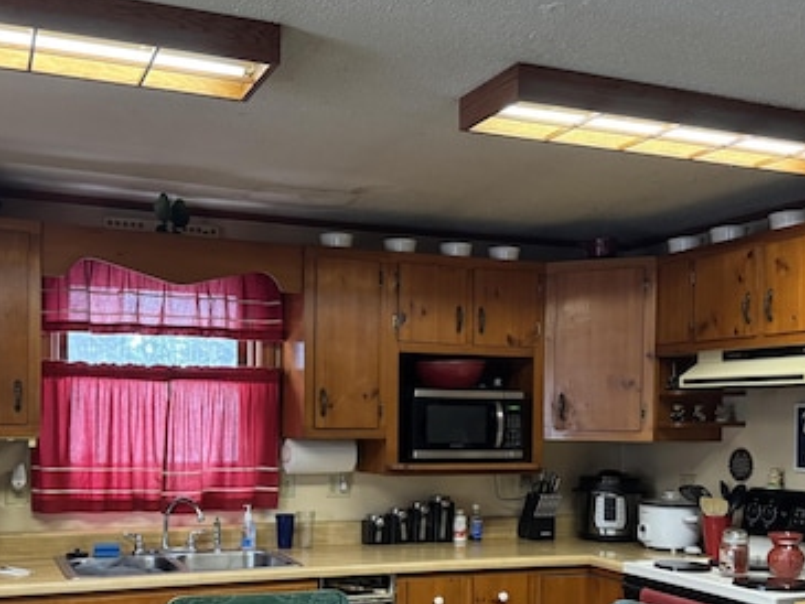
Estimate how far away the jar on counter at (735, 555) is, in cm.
360.4
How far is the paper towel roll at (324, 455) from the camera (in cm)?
431.6
